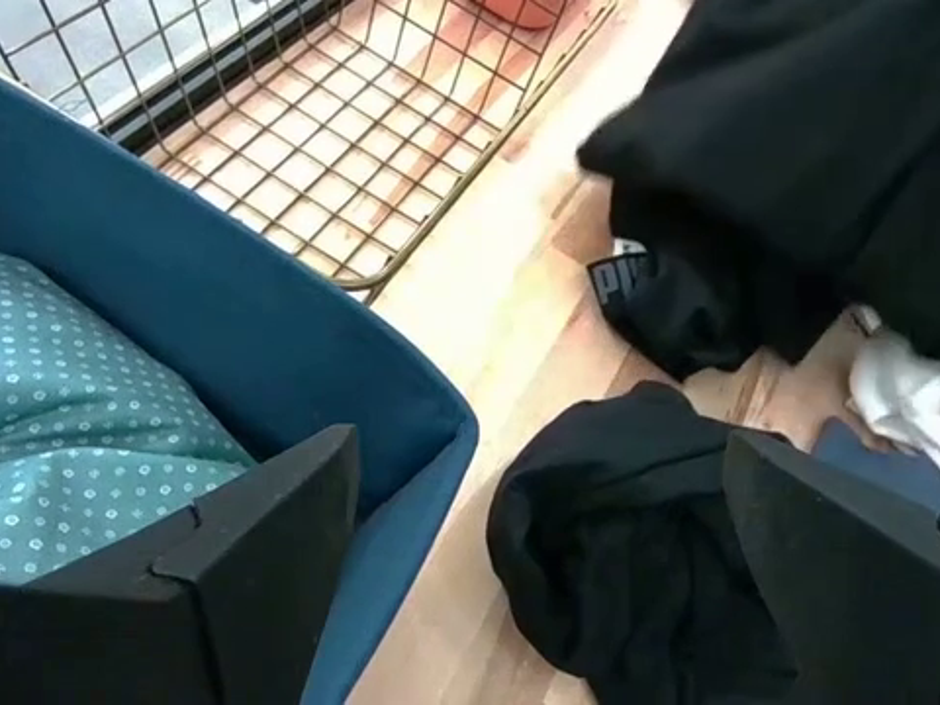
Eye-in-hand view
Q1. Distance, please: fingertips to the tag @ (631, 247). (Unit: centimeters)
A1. Approximately 36.3cm.

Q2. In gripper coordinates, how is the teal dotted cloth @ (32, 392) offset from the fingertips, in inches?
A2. The gripper should go 7.1in left, 1.4in down and 4.7in forward.

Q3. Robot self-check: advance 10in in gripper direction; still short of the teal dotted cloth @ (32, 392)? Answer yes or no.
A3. no

